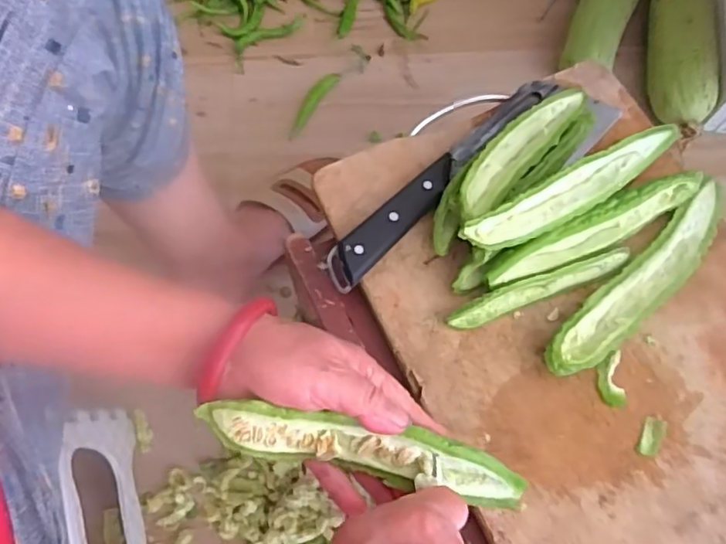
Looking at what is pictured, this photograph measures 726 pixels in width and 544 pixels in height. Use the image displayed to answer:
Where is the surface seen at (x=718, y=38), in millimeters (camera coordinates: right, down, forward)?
(452, -297, 757)

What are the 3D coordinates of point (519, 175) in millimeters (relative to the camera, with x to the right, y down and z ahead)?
(121, -75, 462)

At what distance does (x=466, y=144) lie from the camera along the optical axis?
504mm

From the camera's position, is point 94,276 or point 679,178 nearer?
point 94,276

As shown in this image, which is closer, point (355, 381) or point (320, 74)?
point (355, 381)

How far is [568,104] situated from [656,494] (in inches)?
12.15

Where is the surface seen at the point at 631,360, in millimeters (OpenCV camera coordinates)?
(201, 66, 446)

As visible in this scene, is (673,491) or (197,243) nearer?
(673,491)

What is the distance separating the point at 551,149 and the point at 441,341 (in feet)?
0.58

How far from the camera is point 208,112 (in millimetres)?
805

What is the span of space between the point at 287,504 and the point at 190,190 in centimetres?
32.5

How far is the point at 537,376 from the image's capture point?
44.5 centimetres

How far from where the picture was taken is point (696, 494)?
16.27 inches

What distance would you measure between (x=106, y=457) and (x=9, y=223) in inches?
13.22

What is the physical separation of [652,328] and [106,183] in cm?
43.6

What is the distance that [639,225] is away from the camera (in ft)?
1.56

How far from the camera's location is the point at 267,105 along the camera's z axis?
805mm

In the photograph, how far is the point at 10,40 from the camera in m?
0.34

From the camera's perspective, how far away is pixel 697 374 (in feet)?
1.45

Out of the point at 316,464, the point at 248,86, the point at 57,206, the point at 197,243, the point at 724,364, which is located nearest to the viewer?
the point at 316,464

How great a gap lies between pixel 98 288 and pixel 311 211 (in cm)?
38.5

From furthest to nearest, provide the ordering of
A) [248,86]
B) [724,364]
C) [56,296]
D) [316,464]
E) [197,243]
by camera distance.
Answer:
[248,86] → [197,243] → [724,364] → [316,464] → [56,296]

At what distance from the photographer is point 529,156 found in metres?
0.47
